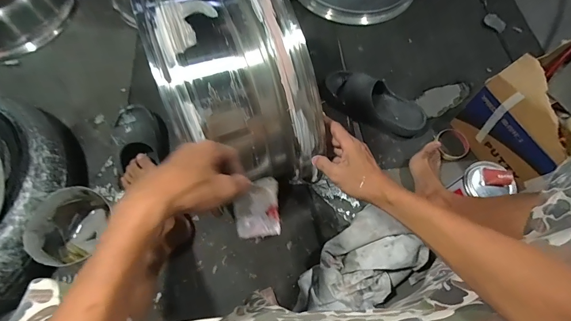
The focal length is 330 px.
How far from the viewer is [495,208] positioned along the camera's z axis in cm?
56.5

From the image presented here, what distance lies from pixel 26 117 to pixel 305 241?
2.215 ft

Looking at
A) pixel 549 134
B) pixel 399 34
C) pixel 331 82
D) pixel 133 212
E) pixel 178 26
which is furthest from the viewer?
pixel 399 34

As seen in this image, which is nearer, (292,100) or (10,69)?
(292,100)

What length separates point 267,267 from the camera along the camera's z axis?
725 mm

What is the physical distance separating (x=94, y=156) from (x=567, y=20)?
4.754 feet

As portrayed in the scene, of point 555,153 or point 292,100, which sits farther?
point 555,153

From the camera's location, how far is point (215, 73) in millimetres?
443

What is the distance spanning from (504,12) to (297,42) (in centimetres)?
95.0

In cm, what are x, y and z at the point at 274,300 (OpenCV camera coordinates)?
(-2.3, 29.6, 68.8)

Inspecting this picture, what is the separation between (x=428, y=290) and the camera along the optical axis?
1.399 feet

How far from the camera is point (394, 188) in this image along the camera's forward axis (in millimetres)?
426

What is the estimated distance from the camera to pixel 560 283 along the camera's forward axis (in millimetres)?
295

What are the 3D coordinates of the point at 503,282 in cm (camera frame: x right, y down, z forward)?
(21.8, 12.2, 32.5)

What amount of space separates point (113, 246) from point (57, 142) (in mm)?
600

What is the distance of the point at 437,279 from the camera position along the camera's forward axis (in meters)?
0.451

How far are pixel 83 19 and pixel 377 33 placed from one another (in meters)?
0.886

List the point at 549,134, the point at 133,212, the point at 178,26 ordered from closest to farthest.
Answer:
the point at 133,212
the point at 178,26
the point at 549,134

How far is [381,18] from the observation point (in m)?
1.012

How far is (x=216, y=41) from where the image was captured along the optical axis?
44.9 centimetres

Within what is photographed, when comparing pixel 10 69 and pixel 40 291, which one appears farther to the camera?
pixel 10 69

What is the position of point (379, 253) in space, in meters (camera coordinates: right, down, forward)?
(0.188, 0.185, 0.649)

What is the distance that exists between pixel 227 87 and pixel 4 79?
2.754 feet
